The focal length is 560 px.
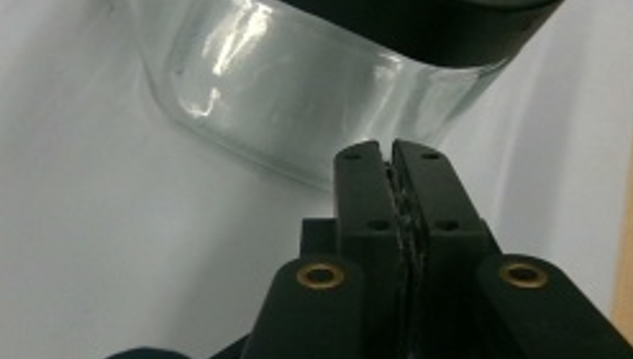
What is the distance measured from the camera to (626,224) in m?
0.161

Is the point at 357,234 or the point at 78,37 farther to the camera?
the point at 78,37

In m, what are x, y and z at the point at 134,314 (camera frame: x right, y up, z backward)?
(-0.041, -0.031, -0.129)

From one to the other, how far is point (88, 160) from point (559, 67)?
0.460ft

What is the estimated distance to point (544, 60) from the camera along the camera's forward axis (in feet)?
0.567

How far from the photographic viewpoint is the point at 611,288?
0.149 metres

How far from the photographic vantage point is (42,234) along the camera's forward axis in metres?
0.132

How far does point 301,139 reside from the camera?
14.7 cm

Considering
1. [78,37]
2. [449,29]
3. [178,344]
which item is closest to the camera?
[449,29]

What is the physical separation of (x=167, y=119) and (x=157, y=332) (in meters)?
0.054

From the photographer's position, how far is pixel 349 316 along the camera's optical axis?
0.210ft

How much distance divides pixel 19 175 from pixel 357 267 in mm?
100

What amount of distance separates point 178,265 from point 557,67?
0.421 ft

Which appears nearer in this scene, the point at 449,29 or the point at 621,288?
the point at 449,29

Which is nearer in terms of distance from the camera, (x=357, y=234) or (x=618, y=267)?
(x=357, y=234)

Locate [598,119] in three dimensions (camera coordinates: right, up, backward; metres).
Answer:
(0.087, 0.019, -0.168)

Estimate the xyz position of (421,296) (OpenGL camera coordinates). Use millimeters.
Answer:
(15, -17, -79)

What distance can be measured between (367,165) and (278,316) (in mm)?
40

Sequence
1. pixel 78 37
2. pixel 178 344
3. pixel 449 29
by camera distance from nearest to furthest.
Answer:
1. pixel 449 29
2. pixel 178 344
3. pixel 78 37

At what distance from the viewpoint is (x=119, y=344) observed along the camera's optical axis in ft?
0.413

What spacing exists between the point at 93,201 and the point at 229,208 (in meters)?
0.032

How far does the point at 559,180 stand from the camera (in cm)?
15.8

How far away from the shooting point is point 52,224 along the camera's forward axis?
133 mm
